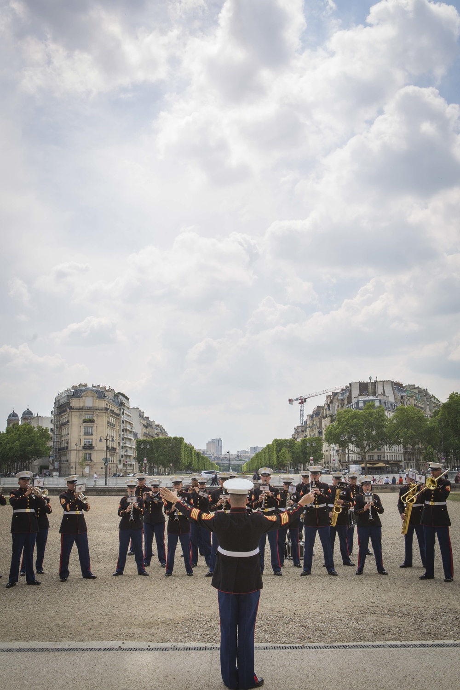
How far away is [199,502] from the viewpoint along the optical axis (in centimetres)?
1407

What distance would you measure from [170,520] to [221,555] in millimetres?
7253

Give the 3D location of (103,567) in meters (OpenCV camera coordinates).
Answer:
(-3.29, 5.79, 13.78)

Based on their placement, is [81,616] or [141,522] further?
[141,522]

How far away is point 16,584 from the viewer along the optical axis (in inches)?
457

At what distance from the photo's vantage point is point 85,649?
6867 millimetres

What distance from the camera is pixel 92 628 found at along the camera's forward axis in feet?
26.6

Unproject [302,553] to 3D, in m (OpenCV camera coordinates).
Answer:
(2.14, 6.15, 15.66)

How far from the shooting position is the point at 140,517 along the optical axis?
13031 millimetres

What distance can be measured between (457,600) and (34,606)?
7.61 m

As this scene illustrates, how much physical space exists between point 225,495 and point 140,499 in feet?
7.16

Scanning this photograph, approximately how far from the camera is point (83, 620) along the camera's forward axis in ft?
28.1

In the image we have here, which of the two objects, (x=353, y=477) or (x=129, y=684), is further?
(x=353, y=477)

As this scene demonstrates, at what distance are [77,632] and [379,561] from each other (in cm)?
741

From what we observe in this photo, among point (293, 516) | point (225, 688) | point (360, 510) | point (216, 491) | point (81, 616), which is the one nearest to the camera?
point (225, 688)

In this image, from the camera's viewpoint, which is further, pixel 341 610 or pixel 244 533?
pixel 341 610

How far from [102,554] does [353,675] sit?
11.6 meters

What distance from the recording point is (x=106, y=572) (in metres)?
13.0

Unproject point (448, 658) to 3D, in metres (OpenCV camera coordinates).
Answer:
(2.64, 3.78, 6.40)

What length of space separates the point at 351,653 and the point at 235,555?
2156 mm

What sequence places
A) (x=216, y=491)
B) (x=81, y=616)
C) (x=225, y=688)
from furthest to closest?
(x=216, y=491)
(x=81, y=616)
(x=225, y=688)

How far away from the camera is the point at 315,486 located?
13.5m

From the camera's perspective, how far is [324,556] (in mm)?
13945
